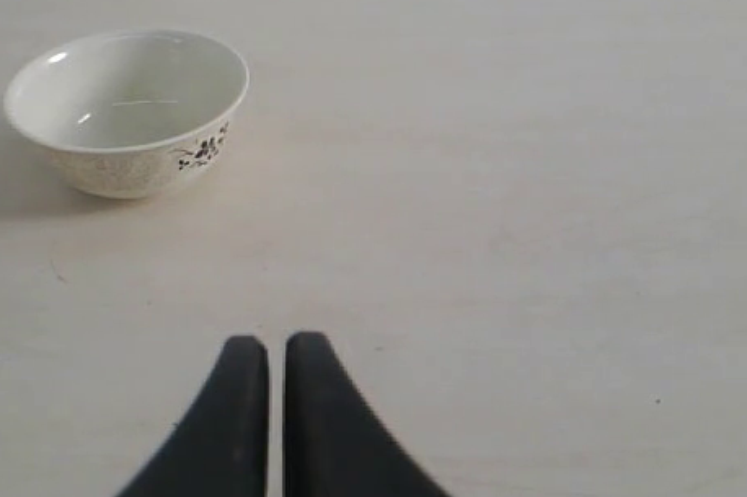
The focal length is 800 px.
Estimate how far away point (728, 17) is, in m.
0.594
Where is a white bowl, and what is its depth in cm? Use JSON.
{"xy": [128, 111], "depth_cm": 47.2}
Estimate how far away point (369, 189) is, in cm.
43.0
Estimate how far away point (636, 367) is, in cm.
33.1
